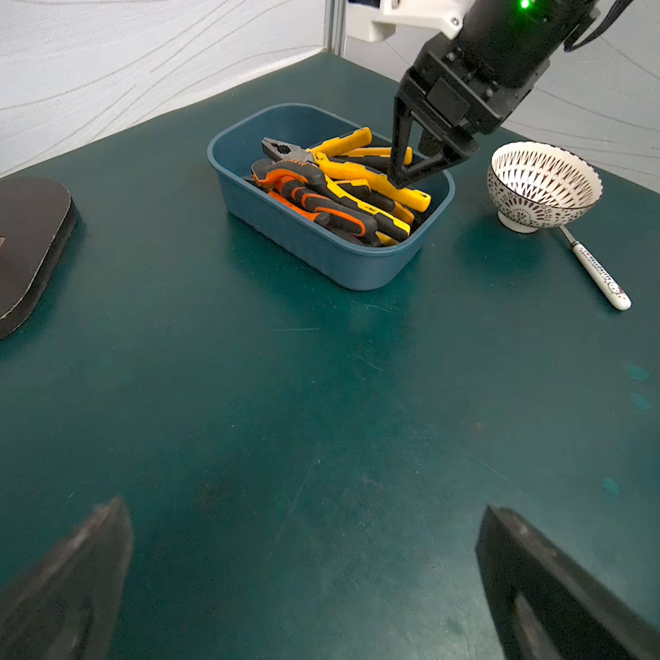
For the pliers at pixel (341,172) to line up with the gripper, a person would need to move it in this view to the left.
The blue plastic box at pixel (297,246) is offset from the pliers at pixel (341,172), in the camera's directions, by 0.043 m to the left, 0.065 m down and 0.005 m forward.
